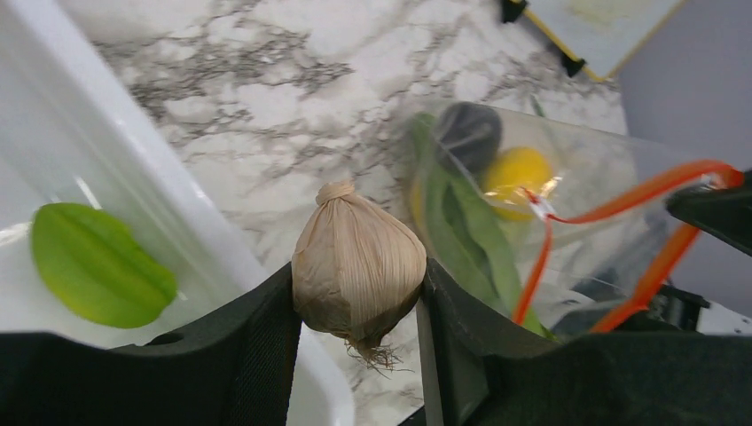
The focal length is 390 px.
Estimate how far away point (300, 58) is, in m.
0.37
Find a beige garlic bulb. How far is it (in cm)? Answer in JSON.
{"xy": [358, 257], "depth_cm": 11.5}
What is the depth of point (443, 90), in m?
0.47
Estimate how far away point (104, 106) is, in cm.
16.6
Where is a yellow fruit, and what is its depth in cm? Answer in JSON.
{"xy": [520, 170], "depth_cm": 34.0}
